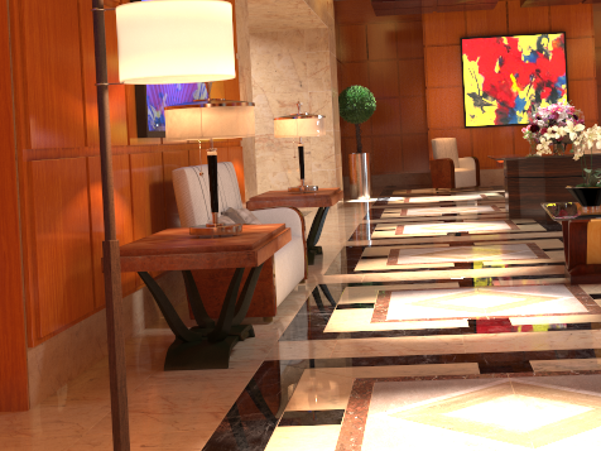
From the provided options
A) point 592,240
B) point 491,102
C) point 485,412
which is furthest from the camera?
point 491,102

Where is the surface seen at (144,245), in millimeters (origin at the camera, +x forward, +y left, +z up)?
(5382, 742, -94)

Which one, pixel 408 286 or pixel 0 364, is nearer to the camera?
pixel 0 364

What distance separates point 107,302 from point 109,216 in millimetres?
225

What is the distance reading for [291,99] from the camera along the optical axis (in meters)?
16.9

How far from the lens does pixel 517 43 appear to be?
2098cm

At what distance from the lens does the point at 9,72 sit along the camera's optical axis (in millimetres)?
4667

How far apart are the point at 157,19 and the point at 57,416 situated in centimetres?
236

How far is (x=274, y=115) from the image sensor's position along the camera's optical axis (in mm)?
16929

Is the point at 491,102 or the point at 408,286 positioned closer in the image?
the point at 408,286

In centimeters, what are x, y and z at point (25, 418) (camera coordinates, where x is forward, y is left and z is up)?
(463, 111, -78)

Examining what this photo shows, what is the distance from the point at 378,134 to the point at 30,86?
62.7 ft

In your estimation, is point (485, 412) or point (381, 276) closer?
point (485, 412)

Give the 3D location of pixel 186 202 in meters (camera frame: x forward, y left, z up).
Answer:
(6.71, 0.68, 0.14)

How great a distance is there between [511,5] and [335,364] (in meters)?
16.8

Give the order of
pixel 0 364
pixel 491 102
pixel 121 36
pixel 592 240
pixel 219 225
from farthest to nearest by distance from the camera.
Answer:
pixel 491 102 > pixel 592 240 > pixel 219 225 > pixel 0 364 > pixel 121 36

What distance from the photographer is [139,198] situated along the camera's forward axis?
21.4ft

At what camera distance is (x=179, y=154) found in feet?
25.0

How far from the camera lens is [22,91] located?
473 centimetres

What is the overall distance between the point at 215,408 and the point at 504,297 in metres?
3.03

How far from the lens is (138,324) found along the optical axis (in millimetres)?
6577

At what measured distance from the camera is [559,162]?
1270 centimetres

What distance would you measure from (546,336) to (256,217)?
9.27ft
